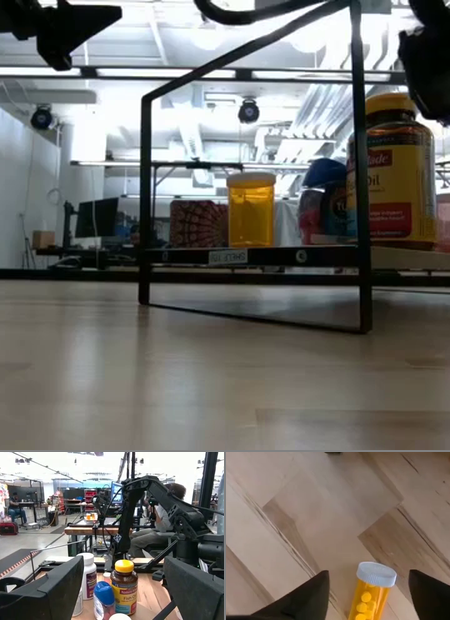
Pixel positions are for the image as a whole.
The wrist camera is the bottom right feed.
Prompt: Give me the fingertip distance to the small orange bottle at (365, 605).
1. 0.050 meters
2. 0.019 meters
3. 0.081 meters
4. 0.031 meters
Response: 4

